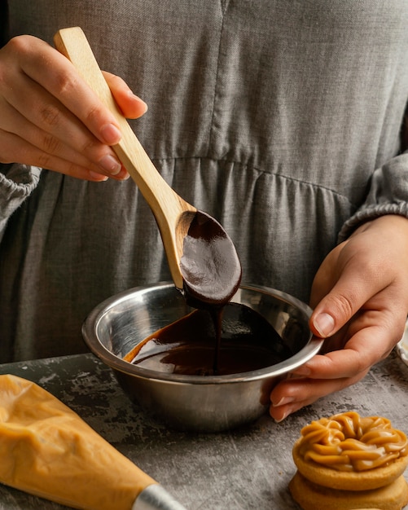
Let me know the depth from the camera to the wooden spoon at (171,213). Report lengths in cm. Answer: 72.6 cm
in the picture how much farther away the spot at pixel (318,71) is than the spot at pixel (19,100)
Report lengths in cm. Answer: 12.5 cm
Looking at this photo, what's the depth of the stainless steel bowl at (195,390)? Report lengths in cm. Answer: 66.4 cm
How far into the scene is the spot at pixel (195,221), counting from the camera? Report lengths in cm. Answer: 74.9 cm
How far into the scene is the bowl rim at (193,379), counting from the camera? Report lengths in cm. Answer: 65.7 cm
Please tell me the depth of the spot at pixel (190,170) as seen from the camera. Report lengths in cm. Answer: 82.4 cm
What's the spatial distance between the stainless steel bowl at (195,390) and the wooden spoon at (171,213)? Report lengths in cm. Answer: 13.6 cm
